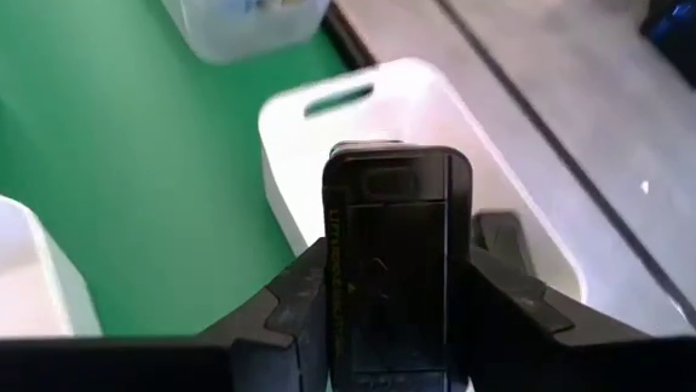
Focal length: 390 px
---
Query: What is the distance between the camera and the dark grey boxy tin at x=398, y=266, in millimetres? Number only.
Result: 85
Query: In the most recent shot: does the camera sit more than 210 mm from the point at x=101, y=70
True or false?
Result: True.
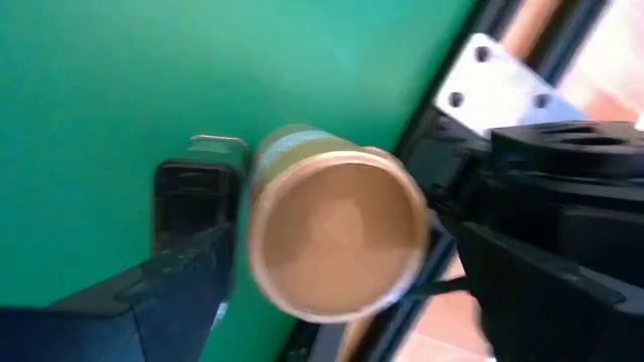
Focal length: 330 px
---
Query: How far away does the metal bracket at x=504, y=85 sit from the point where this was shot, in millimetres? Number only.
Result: 212
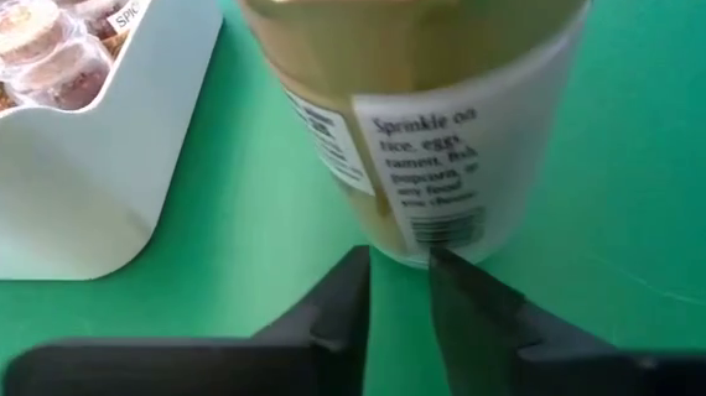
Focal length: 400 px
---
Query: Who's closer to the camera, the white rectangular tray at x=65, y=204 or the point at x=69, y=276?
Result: white rectangular tray at x=65, y=204
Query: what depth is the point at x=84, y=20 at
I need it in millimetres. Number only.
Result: 176
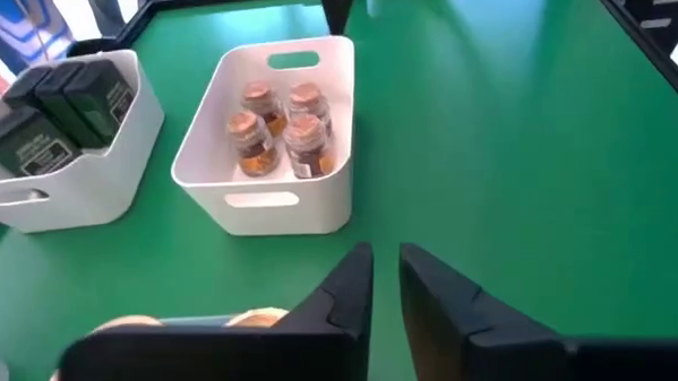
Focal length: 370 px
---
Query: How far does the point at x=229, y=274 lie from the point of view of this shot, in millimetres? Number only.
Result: 314
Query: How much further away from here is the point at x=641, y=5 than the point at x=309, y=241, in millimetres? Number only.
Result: 296
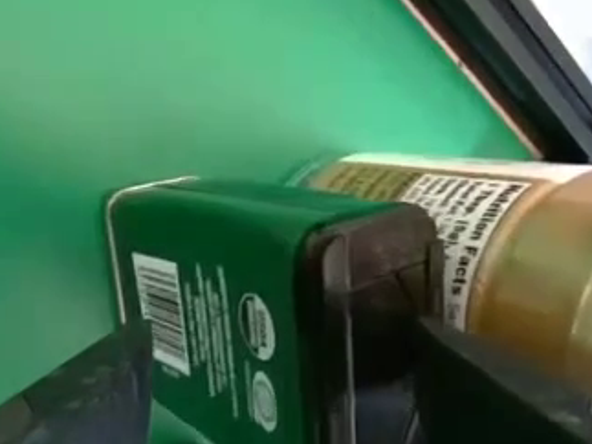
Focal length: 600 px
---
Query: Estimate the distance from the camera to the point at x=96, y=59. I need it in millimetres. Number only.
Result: 150
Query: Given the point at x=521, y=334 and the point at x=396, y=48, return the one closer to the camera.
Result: point at x=521, y=334
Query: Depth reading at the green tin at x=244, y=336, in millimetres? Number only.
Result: 111
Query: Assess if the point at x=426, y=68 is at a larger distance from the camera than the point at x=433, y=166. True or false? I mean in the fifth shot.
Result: True.
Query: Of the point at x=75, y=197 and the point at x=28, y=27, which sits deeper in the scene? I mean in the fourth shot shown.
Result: point at x=28, y=27
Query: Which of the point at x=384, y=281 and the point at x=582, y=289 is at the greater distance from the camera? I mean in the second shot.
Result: point at x=384, y=281
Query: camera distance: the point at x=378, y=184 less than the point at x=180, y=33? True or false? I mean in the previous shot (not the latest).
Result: True.
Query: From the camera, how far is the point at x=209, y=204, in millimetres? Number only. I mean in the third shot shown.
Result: 172
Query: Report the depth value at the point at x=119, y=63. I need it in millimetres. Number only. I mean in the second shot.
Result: 180
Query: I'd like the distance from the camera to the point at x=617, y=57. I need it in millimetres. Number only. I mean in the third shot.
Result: 201
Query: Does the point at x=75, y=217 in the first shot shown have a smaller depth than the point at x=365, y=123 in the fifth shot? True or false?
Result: False.
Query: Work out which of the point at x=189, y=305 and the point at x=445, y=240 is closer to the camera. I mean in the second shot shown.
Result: point at x=189, y=305
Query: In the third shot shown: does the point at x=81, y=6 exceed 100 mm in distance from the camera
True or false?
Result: True.
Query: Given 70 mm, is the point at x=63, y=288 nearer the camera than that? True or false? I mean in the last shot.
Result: False.
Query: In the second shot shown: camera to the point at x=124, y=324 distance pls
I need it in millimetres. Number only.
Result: 53
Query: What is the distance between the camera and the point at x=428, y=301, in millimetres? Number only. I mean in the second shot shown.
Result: 253
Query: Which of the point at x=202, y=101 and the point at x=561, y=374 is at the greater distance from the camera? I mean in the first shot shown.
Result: point at x=202, y=101
